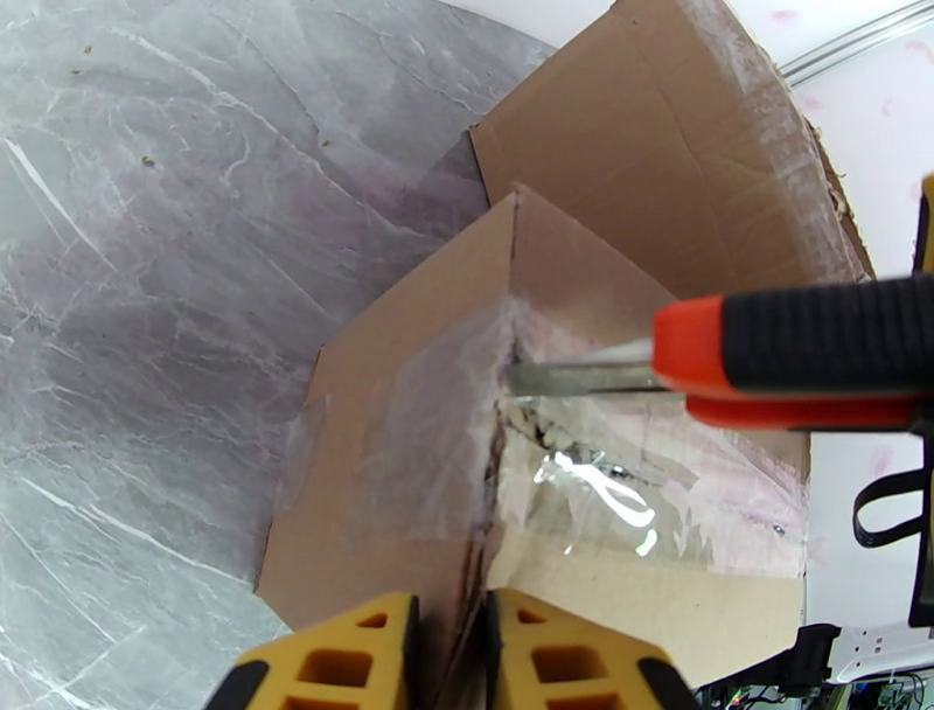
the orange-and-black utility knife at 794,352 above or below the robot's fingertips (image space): above
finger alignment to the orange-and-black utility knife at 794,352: 3.6 centimetres right, then 6.5 centimetres up
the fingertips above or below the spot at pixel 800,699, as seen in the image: above
